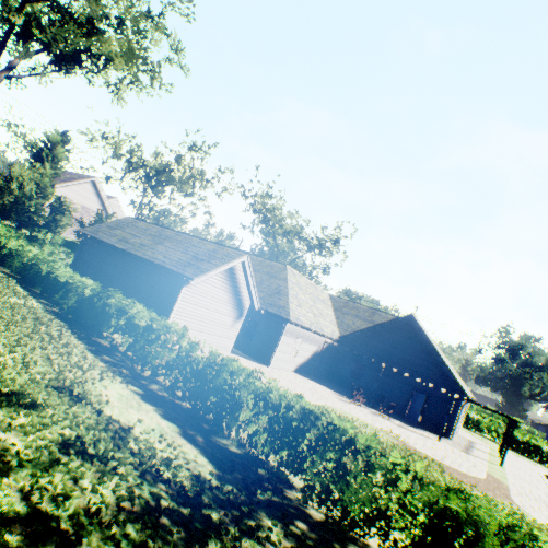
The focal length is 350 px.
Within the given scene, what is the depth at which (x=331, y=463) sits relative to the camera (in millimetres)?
8189

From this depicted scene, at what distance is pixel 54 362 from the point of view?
24.8 feet

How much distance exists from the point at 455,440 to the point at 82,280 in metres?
28.2

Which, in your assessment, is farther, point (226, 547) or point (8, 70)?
point (8, 70)

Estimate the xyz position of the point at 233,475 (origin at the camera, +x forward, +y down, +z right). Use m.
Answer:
(7.25, 4.16, -0.86)

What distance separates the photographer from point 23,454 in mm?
4262

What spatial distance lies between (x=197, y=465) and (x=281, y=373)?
1688 centimetres

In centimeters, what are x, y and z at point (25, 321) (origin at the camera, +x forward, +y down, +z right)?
(975, 139, -727)

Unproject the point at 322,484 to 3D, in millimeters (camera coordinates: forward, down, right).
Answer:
(7318, 4297, 957)

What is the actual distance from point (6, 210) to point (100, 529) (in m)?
32.2

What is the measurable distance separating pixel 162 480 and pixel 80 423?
1.64 m

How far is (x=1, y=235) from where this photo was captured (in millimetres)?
19896

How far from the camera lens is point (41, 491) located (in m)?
3.80

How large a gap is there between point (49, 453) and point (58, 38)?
21.0 metres

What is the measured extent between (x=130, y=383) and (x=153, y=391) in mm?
706

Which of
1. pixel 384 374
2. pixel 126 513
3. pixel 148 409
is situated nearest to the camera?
pixel 126 513

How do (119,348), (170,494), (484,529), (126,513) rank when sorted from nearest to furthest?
(126,513) → (170,494) → (484,529) → (119,348)

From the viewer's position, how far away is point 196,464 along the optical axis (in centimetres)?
689

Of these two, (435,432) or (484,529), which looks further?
(435,432)

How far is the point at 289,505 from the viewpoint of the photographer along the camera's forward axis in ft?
23.5

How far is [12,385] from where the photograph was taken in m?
5.68

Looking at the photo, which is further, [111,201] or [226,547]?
[111,201]

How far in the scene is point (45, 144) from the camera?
1626 inches
